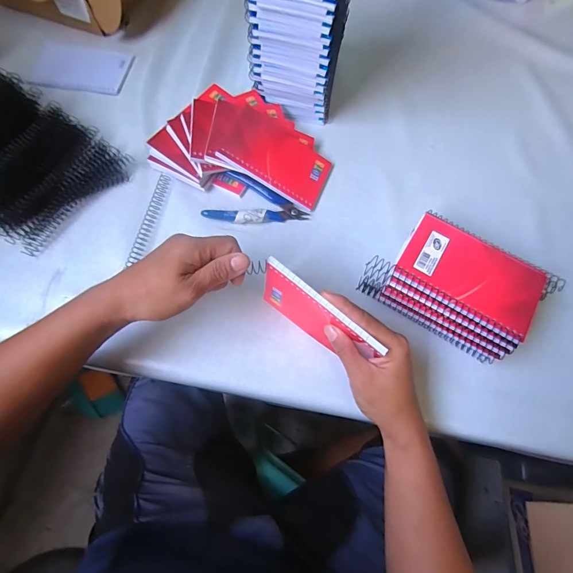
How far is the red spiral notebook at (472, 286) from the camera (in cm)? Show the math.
Endpoints: (406, 243), (537, 309)
Physical span ≈ 14.3 cm
Span in the image = sqrt((537 - 406)^2 + (309 - 243)^2) = 147 px
Focal length ≈ 340 px
Depth = focal length * physical span / span in the image = 340 * 14.3 / 147 = 33.1 cm
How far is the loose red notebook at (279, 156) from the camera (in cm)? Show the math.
Endpoints: (214, 119), (324, 186)
Physical span ≈ 16.0 cm
Span in the image = sqrt((324 - 214)^2 + (186 - 119)^2) = 129 px
Depth = focal length * physical span / span in the image = 340 * 16.0 / 129 = 42.2 cm
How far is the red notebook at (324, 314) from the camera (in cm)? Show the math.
Endpoints: (266, 261), (384, 356)
Physical span ≈ 14.7 cm
Span in the image = sqrt((384 - 266)^2 + (356 - 261)^2) = 151 px
Depth = focal length * physical span / span in the image = 340 * 14.7 / 151 = 33.1 cm
